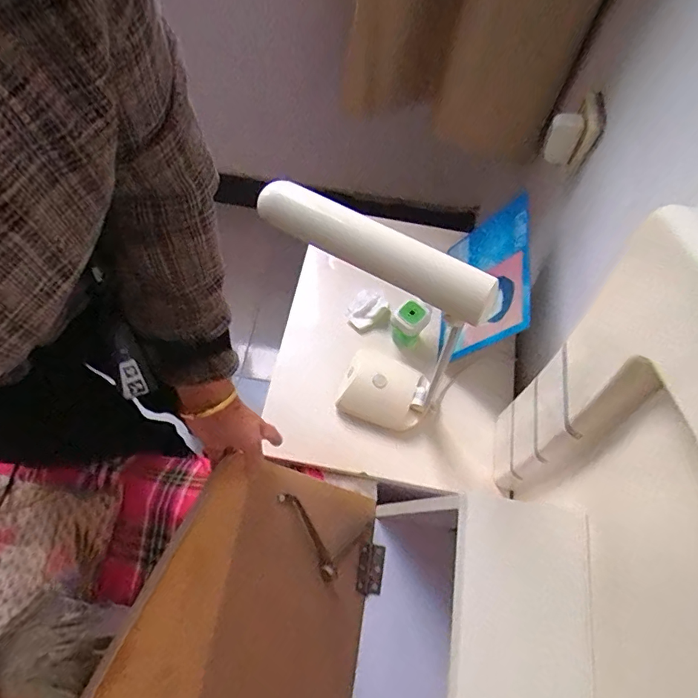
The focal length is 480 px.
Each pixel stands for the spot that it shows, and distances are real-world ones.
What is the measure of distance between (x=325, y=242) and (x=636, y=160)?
1.250 feet

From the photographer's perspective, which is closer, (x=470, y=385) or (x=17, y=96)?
(x=17, y=96)

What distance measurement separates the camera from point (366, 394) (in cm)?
73.0

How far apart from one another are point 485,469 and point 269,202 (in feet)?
1.560

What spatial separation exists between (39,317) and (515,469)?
0.582m

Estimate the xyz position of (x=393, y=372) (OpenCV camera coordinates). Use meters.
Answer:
(0.069, 0.037, 0.741)

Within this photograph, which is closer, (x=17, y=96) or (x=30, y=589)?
(x=17, y=96)

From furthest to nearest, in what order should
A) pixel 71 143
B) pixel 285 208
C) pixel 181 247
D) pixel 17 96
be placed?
pixel 285 208, pixel 181 247, pixel 71 143, pixel 17 96

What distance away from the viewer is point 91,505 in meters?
0.653

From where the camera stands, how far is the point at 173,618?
46.1cm

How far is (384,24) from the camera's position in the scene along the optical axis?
0.812m

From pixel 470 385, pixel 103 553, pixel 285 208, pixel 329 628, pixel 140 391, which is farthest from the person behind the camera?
pixel 470 385

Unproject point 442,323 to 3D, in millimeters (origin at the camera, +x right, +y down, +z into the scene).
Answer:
(151, -41, 776)

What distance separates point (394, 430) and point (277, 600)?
0.279 meters

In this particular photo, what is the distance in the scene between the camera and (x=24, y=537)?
2.200ft

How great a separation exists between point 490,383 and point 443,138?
494mm

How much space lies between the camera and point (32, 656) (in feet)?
1.252

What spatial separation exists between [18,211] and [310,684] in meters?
0.604

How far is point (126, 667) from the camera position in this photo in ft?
1.389

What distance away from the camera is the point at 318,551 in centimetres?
58.8

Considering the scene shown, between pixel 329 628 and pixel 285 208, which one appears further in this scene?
pixel 329 628

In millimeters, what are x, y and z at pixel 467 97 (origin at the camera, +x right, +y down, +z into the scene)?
(207, -440, 837)

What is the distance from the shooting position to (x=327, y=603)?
0.595 m
